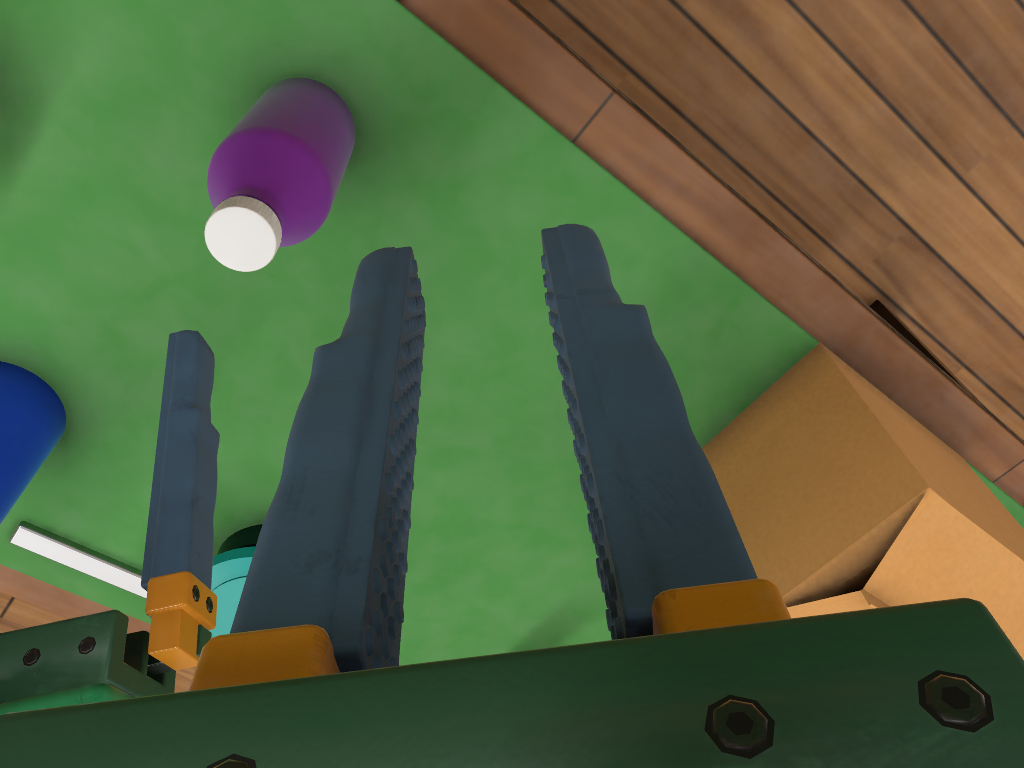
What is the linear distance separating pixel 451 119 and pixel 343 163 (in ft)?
0.349

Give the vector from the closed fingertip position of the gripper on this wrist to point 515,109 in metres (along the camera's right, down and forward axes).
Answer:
(0.009, -0.186, 0.437)

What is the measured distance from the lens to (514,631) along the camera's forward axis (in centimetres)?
93.0

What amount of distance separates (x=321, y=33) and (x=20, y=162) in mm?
255

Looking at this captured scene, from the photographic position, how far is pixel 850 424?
2.144 ft

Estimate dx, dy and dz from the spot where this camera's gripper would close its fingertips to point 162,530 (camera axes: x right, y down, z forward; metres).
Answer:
(-0.101, 0.068, 0.076)

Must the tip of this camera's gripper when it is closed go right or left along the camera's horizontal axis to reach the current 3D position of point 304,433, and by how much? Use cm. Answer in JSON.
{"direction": "left", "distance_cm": 2.2}

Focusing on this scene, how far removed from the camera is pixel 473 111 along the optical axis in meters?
0.603

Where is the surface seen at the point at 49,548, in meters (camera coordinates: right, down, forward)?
(-0.473, 0.168, 0.808)

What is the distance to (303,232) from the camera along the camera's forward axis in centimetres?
48.8

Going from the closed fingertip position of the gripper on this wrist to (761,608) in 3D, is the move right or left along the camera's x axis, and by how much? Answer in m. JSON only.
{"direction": "right", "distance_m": 0.030}

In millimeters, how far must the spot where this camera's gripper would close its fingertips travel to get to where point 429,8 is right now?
473

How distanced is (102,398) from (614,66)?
0.993 metres

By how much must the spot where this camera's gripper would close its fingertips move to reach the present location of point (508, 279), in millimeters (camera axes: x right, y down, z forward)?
(3, -67, 515)

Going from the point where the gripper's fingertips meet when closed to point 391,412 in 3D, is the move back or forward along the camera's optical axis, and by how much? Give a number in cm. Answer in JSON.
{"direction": "back", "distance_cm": 5.3}

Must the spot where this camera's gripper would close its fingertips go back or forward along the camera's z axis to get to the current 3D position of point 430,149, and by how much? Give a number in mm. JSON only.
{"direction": "forward", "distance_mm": 450}

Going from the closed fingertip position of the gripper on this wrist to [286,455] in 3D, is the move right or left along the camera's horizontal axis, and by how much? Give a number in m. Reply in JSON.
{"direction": "left", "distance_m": 0.024}

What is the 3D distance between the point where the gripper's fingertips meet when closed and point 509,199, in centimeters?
49.2

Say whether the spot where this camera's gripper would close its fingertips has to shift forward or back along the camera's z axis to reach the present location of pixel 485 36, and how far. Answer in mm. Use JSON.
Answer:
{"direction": "forward", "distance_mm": 413}

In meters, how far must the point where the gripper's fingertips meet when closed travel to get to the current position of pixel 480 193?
0.490
